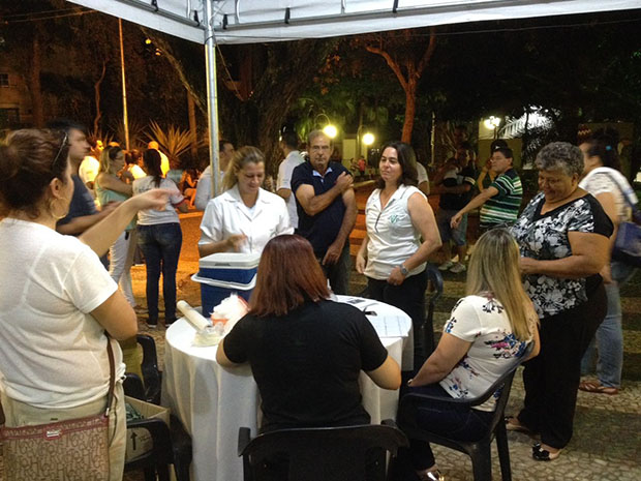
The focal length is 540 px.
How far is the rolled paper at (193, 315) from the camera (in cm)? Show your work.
Edges: (177, 301), (207, 328)
Physical size ≈ 19.9 cm
Size in the image = √((207 - 177)² + (328 - 301)²) = 40 px
Distance = focal length · physical size / size in the image = 540 · 19.9 / 40 = 268.6 cm
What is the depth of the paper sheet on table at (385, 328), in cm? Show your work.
Edges: (367, 316), (408, 331)
Physical size ≈ 22.2 cm
Size in the image = √((408 - 367)² + (331 - 316)²) = 44 px
Distance = focal length · physical size / size in the image = 540 · 22.2 / 44 = 272.5 cm
